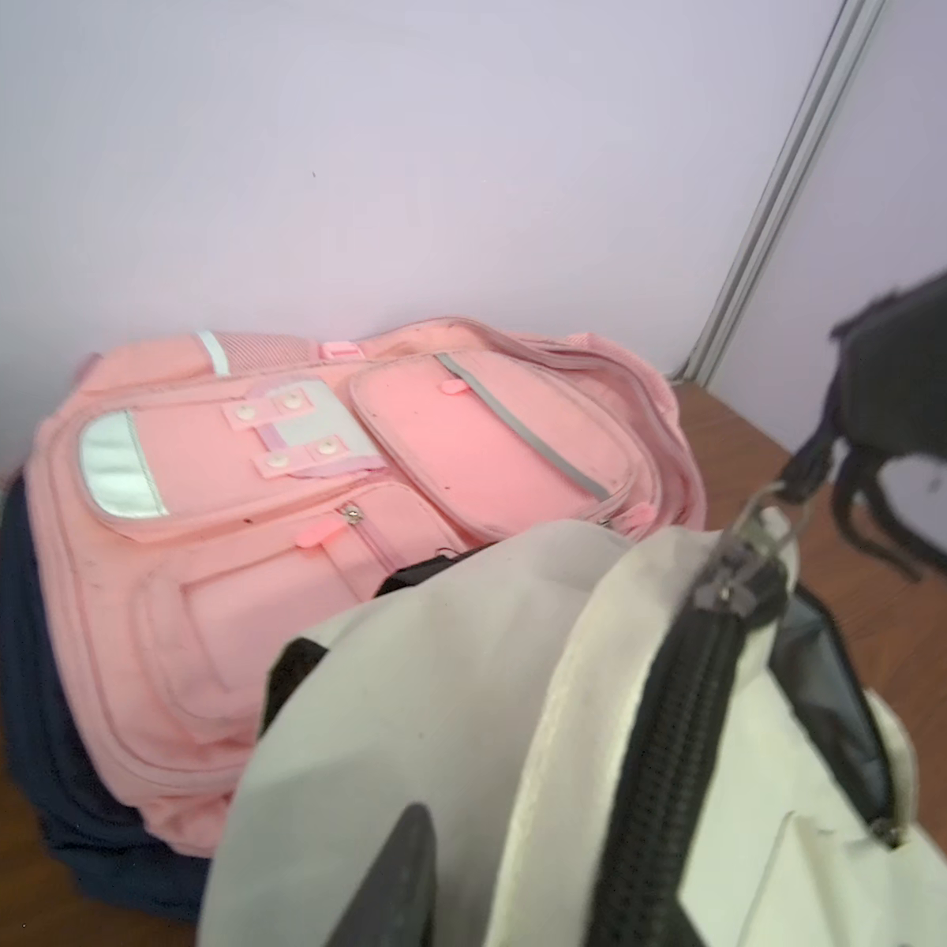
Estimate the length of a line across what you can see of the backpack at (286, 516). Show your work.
Real size ≈ 36.4 cm
Edges: (58, 670), (552, 338)
Apparent size = √((552 − 58)² + (670 − 338)²) = 595 px
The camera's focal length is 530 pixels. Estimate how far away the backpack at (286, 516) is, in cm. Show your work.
Depth = focal length × real size / apparent size = 530 × 36.4 / 595 = 32.4 cm
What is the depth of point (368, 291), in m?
0.450
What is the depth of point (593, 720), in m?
0.075
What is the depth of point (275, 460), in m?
0.323
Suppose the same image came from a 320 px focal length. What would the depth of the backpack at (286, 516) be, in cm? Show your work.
Depth = focal length × real size / apparent size = 320 × 36.4 / 595 = 19.6 cm
